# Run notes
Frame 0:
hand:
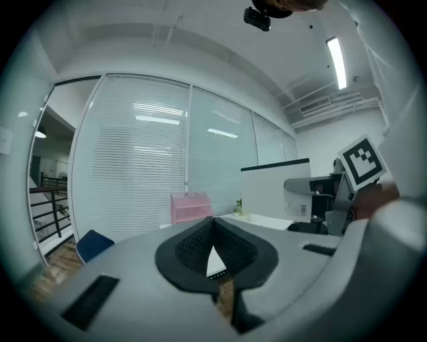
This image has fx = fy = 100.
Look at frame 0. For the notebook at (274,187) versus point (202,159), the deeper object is point (202,159).
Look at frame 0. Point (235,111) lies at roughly 139.7 cm from the camera.
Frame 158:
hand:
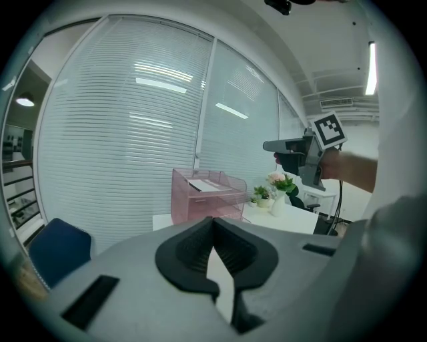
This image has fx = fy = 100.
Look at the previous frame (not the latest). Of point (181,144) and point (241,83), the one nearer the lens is point (181,144).
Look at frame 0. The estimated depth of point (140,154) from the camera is 76.0 cm.
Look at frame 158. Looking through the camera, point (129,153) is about 43.9 cm away.
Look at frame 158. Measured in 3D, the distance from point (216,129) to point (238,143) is 23.2 cm.
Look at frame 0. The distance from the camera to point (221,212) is 107.2 cm.
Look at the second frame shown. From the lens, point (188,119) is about 58.7 cm away.
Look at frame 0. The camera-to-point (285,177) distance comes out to 20.9 cm.
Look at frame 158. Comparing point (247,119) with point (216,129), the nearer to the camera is point (216,129).
